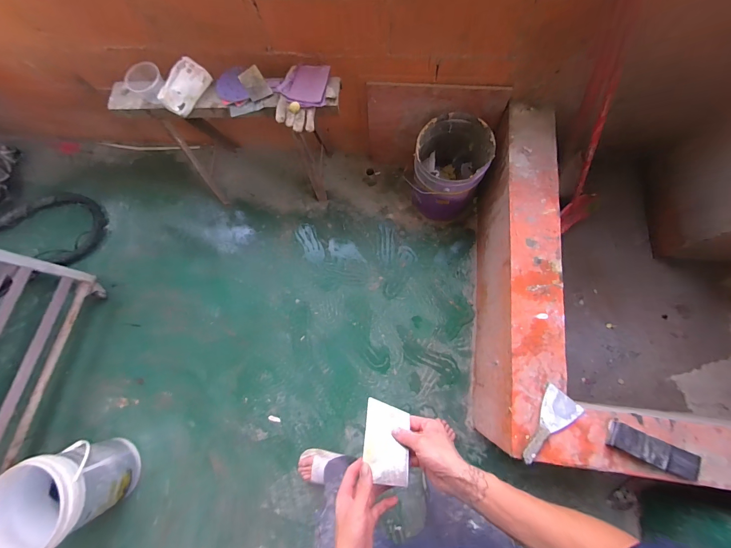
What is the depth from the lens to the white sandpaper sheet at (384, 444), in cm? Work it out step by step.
Edges: (388, 404), (384, 486)
Actual size across the line of sight: about 13.7 cm
Apparent size = sqrt((388 - 384)^2 + (486 - 404)^2) = 82 px
Focal length: about 310 px
Depth = focal length * actual size / apparent size = 310 * 13.7 / 82 = 51.8 cm
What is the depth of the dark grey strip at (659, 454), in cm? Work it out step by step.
Edges: (608, 431), (699, 471)
Actual size across the line of sight: about 26.9 cm
Apparent size = sqrt((699 - 608)^2 + (471 - 431)^2) = 99 px
Depth = focal length * actual size / apparent size = 310 * 26.9 / 99 = 84.2 cm
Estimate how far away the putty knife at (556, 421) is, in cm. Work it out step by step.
Edges: (573, 400), (524, 462)
Actual size across the line of sight: about 22.5 cm
Apparent size = sqrt((573 - 524)^2 + (462 - 400)^2) = 79 px
Depth = focal length * actual size / apparent size = 310 * 22.5 / 79 = 88.3 cm
